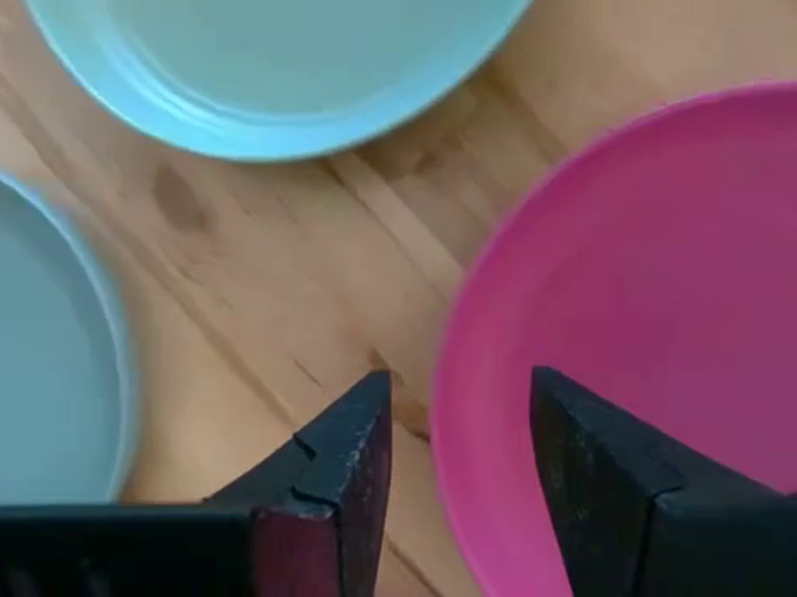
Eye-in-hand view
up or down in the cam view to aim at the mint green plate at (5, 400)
down
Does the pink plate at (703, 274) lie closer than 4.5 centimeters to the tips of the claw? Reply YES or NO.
NO
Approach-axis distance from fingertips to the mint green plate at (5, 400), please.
10.8 centimeters
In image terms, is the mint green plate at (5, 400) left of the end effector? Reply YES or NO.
YES
